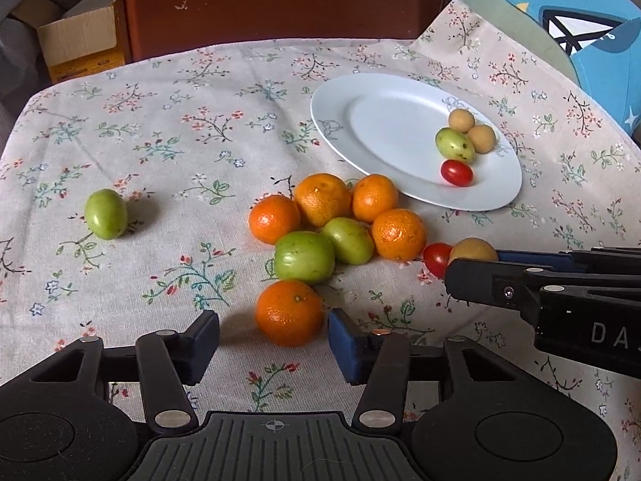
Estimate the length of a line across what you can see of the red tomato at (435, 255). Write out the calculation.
Real span ≈ 1.9 cm
Edge pixels: (430, 273), (440, 242)
Span in pixels = sqrt((440 - 430)^2 + (273 - 242)^2) = 33 px
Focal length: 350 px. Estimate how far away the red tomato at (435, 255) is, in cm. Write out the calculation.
Distance = focal length * real span / span in pixels = 350 * 1.9 / 33 = 20.2 cm
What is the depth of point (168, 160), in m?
0.255
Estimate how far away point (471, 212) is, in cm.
23.8
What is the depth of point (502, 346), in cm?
16.6
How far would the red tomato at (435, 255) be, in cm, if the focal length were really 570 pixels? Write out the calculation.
Distance = focal length * real span / span in pixels = 570 * 1.9 / 33 = 32.8 cm
